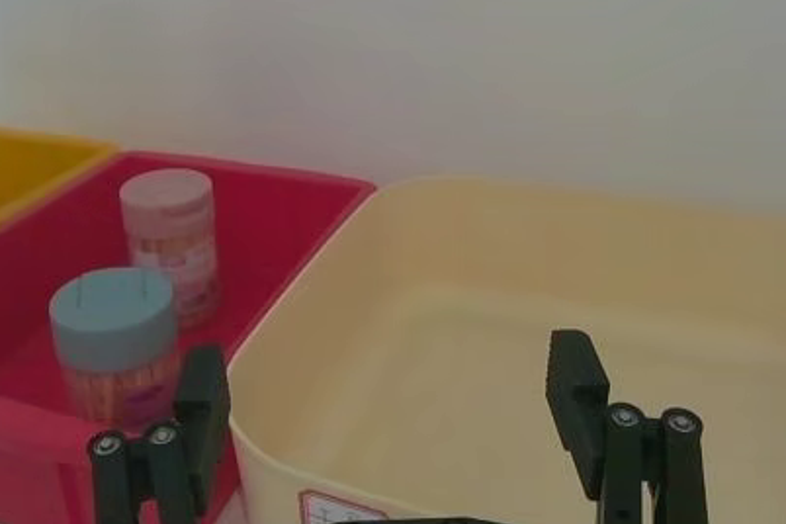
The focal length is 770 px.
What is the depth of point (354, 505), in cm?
21.6
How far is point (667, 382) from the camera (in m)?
0.39
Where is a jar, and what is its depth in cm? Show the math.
Location: (169, 206)
Edge pixels: (129, 253), (214, 244)
Span in the image = sqrt((214 - 129)^2 + (253 - 244)^2) = 85 px
Actual span ≈ 4.5 cm
Distance from the camera = focal length * actual span / span in the image = 770 * 4.5 / 85 = 40.8 cm
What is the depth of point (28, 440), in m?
0.26
